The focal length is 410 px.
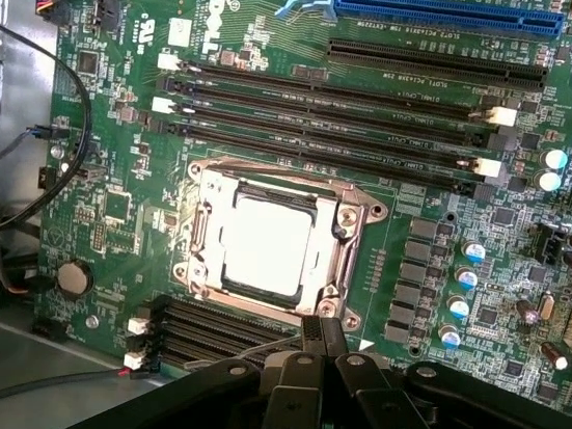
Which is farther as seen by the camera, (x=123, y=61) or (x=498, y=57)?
(x=123, y=61)

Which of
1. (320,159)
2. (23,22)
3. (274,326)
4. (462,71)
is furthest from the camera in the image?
(23,22)

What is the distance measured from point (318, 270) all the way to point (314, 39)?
10.8 centimetres

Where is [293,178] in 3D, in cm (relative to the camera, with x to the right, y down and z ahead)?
(0.4, -1.8, 19.8)

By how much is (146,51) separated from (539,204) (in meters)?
0.202

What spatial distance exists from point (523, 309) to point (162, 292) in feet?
0.590

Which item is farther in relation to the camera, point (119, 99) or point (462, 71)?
point (119, 99)

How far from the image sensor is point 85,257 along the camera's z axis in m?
0.240

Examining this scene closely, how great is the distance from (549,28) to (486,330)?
0.130m

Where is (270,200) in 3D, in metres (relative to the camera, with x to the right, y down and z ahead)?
(-0.008, -0.007, 0.199)

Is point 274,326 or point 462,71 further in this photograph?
point 274,326

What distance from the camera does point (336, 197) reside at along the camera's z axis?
19.0 cm

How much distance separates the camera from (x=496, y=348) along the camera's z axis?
0.611 ft

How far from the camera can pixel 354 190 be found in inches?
7.53

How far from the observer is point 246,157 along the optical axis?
0.671 feet

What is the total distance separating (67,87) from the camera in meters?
0.227

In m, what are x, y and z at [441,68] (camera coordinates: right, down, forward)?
(0.064, -0.060, 0.166)

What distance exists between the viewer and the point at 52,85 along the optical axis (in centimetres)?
23.2

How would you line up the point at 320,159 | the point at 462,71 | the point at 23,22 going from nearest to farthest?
the point at 462,71 → the point at 320,159 → the point at 23,22

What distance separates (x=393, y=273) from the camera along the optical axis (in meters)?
0.194

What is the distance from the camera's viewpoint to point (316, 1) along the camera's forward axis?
0.559ft

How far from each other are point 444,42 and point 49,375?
25.8 centimetres
